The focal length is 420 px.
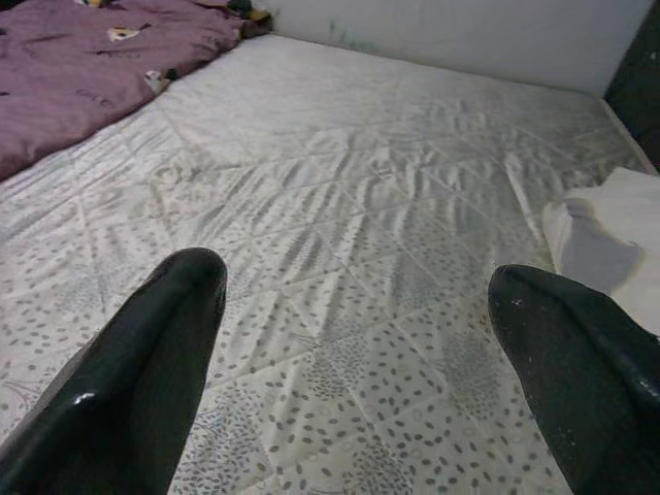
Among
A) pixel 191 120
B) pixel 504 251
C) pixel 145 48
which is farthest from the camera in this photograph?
pixel 145 48

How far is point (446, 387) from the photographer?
445 mm

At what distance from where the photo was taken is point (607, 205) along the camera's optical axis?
0.552m

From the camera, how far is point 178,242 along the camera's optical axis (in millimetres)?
570

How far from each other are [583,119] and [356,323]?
94.3 cm

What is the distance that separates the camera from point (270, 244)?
1.928ft

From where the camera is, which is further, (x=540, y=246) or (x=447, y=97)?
(x=447, y=97)

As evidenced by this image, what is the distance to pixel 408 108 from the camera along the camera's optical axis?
1.007 metres

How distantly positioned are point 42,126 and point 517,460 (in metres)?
0.858

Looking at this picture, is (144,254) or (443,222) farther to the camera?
(443,222)

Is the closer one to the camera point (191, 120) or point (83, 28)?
point (191, 120)

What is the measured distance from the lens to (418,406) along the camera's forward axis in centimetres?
42.4

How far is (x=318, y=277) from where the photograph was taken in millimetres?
548

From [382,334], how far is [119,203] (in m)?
0.432

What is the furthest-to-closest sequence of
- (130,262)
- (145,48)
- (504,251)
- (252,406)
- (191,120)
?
1. (145,48)
2. (191,120)
3. (504,251)
4. (130,262)
5. (252,406)

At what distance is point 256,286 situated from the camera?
0.525 meters

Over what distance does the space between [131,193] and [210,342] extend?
0.625 m

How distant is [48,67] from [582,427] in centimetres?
116.5

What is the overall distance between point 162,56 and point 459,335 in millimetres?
960

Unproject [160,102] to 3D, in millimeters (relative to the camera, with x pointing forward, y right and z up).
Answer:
(893, -364, 307)

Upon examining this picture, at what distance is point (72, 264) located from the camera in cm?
52.2

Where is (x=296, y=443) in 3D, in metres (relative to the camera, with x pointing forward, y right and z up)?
(0.383, -0.031, -0.182)

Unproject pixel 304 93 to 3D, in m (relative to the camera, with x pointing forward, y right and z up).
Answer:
(1.012, -0.063, 0.371)
